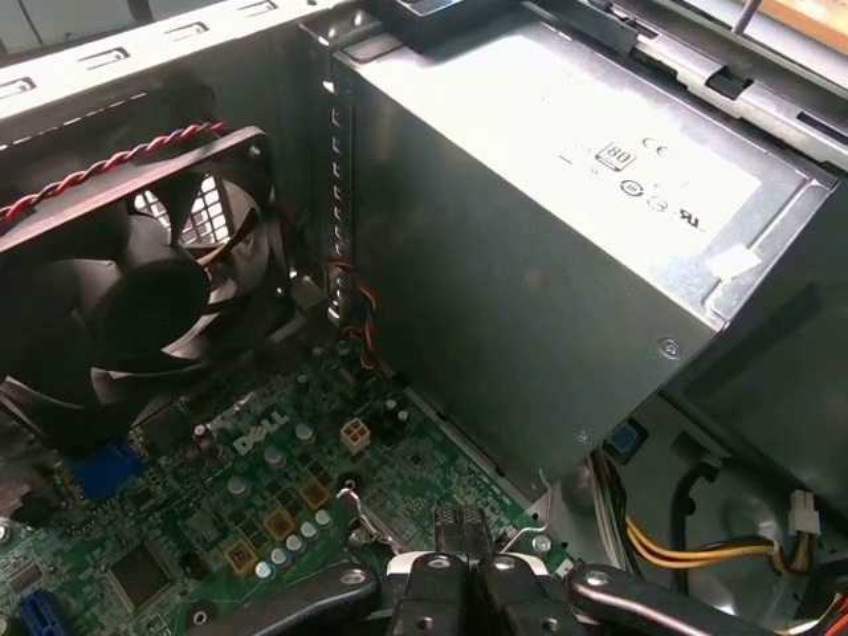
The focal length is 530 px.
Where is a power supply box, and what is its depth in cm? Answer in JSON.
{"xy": [555, 225], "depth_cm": 13.8}
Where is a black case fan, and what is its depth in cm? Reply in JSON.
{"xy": [133, 305], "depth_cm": 15.0}
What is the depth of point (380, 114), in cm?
16.5
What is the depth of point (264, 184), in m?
0.154
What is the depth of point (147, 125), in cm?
13.8
